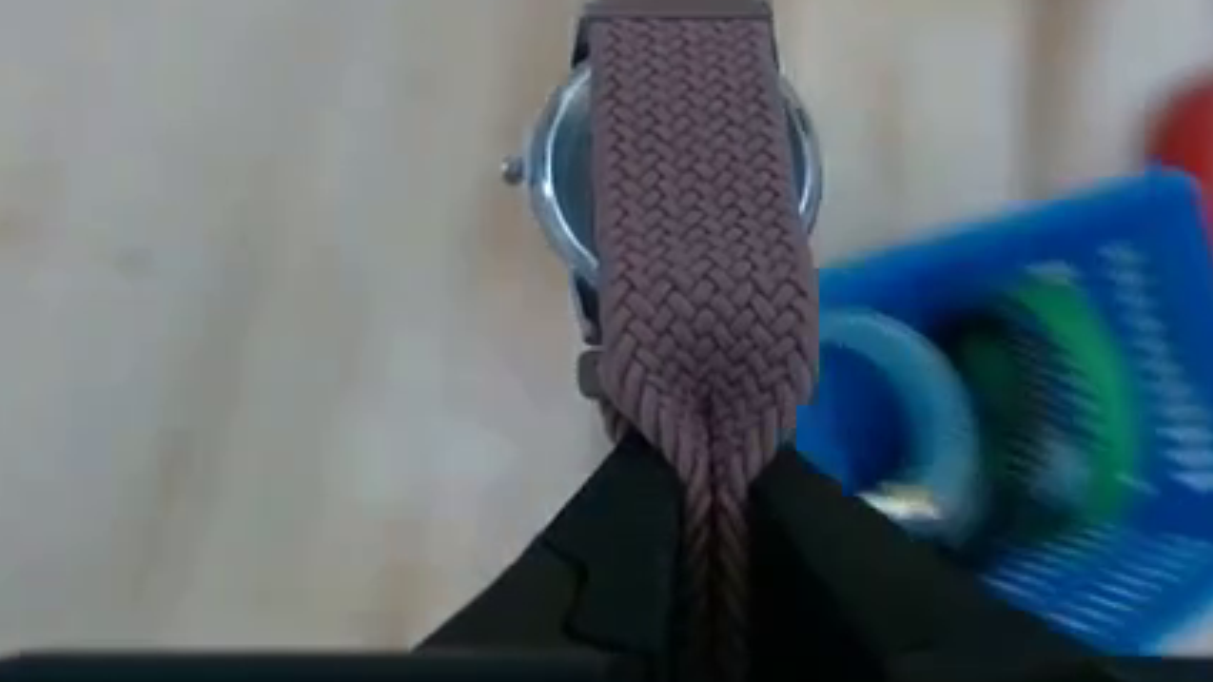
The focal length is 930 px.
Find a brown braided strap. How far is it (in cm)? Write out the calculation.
Location: (706, 375)
Endpoints: (600, 382), (812, 375)
Apparent size = √((812 − 600)² + (382 − 375)²) = 212 px
Actual size ≈ 2.2 cm
Distance from the camera = focal length × actual size / apparent size = 930 × 2.2 / 212 = 9.7 cm
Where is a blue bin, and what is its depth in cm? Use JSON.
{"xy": [1123, 577], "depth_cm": 25.3}
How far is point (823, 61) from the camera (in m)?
0.29
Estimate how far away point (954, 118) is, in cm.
30.7
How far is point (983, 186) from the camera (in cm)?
30.7
